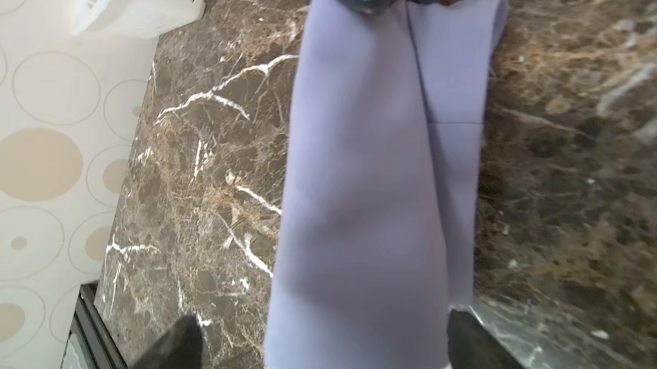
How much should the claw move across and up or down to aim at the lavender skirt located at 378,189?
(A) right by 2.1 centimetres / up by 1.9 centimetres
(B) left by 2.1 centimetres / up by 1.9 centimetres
A
